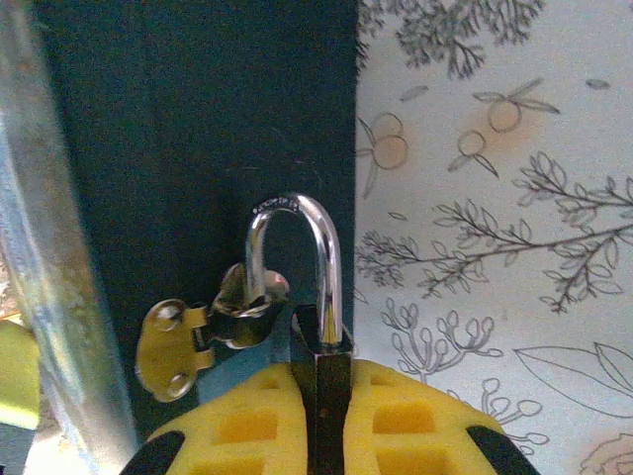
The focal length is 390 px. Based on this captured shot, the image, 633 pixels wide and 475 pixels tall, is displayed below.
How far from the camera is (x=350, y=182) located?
11.4 centimetres

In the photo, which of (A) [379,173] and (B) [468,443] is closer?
(B) [468,443]

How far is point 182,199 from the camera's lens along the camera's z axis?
0.08 meters

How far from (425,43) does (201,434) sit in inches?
3.73

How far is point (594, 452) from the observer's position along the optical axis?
8.8 centimetres

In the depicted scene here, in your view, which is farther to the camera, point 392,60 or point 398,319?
point 398,319

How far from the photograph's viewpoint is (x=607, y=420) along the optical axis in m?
0.08

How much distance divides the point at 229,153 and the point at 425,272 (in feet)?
0.20

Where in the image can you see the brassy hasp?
[168,351]

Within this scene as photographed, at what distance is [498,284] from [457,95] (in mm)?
46

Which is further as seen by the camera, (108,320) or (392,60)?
(392,60)

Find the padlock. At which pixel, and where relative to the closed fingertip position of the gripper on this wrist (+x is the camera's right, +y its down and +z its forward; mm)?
(298, 248), offset (-7, -32, 14)

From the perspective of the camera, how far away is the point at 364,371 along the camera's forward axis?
0.08 m

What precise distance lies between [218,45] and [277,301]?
2.39 inches

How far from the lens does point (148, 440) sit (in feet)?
0.20

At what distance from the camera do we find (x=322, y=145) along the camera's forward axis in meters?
0.10

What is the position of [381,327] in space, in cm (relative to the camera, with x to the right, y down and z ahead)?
(2.0, 2.9, 12.4)

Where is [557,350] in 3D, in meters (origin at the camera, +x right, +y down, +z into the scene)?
(0.055, 0.026, 0.088)

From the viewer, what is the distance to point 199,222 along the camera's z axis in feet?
0.28
